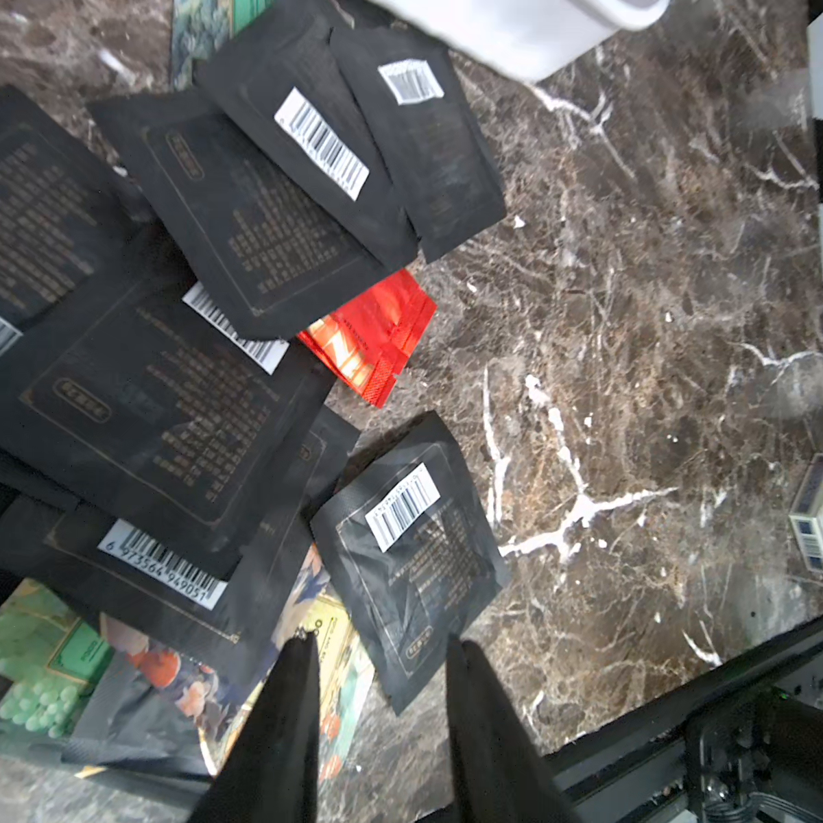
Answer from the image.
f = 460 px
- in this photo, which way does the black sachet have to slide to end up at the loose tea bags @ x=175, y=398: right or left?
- left
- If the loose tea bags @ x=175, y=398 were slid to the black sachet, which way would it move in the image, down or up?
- down
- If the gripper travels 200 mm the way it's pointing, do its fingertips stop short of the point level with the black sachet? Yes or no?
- no
